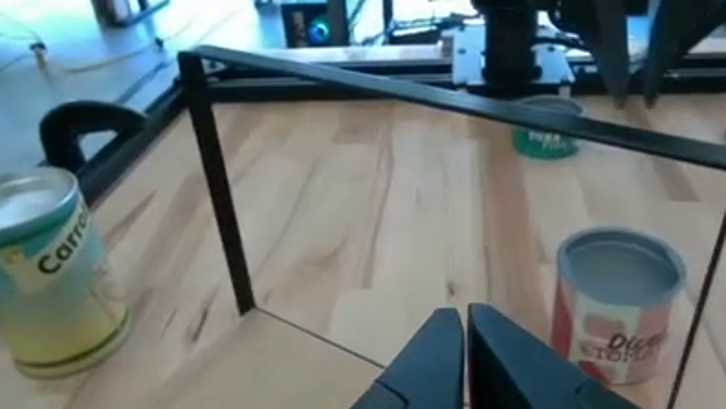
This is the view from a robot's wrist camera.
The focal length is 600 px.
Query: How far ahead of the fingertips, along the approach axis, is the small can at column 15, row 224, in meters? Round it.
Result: About 0.17 meters, forward only.
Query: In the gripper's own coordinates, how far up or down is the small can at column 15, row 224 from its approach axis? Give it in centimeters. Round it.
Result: The gripper should go 4 centimeters down.
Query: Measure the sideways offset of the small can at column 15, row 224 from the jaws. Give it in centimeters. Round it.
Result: 20 centimeters to the left, roughly.
